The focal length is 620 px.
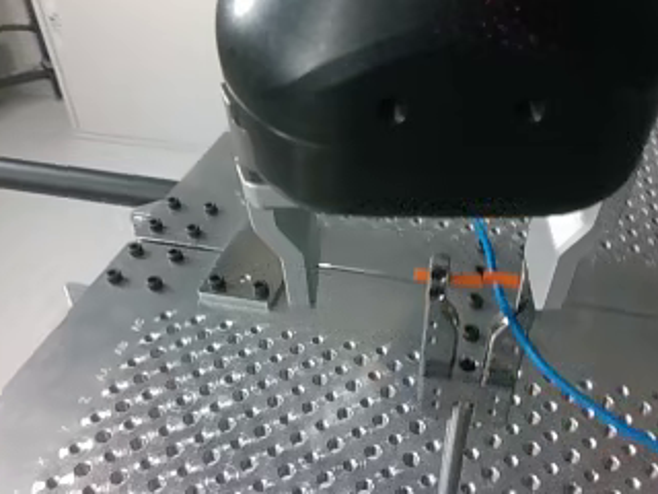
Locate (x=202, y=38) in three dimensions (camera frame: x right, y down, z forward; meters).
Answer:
(-0.321, -0.533, 1.654)

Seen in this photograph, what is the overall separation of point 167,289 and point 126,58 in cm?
150.6

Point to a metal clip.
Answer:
(461, 336)

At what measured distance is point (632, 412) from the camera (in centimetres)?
33.0

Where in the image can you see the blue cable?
(556, 381)

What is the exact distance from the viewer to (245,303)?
40.9 centimetres

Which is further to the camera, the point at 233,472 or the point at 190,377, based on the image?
the point at 190,377

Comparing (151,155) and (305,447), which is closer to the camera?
(305,447)

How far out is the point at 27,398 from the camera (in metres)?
0.359

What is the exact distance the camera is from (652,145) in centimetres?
56.0

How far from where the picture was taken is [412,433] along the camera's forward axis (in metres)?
0.328

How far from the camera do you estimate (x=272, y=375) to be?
1.191ft

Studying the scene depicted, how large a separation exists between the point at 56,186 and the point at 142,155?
4.457ft

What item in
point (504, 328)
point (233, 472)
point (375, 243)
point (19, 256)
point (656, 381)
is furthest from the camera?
point (19, 256)

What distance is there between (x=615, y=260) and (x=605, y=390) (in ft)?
0.408

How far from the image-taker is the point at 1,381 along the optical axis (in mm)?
1292

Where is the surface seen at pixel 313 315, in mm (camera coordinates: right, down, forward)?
(-10, 44, 400)

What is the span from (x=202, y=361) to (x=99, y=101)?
66.73 inches

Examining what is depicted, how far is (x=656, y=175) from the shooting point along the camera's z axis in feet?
1.704
